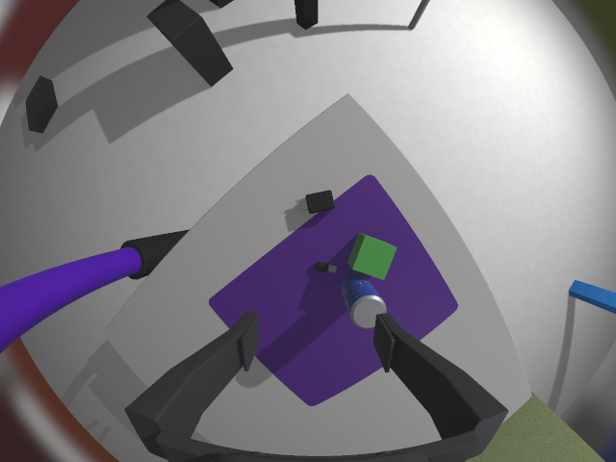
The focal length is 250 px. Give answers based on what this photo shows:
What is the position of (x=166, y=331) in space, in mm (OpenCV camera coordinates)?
(-334, 237, 480)

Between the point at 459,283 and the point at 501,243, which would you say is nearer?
the point at 459,283

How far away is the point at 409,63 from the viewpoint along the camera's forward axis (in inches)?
47.63

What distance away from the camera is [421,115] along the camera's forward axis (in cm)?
124.2

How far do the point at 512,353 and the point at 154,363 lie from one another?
98.1cm

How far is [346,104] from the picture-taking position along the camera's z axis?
1.402ft

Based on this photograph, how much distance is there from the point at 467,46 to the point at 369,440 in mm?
2276

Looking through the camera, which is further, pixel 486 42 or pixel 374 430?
pixel 486 42

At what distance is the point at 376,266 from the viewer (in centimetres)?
39.2

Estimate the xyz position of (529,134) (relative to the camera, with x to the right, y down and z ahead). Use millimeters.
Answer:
(1666, -726, 1210)

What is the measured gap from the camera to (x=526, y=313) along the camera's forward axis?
132.6 centimetres

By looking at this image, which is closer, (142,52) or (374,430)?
(374,430)

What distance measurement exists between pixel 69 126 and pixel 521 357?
14.588 ft

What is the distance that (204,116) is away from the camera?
1277 millimetres

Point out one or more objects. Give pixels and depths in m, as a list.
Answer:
- cube (372, 256): 0.391 m
- plug (324, 267): 0.443 m
- can (362, 300): 0.322 m

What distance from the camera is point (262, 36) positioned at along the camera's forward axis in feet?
4.001

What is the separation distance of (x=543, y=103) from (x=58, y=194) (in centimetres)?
424.2

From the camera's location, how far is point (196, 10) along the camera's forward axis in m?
1.198
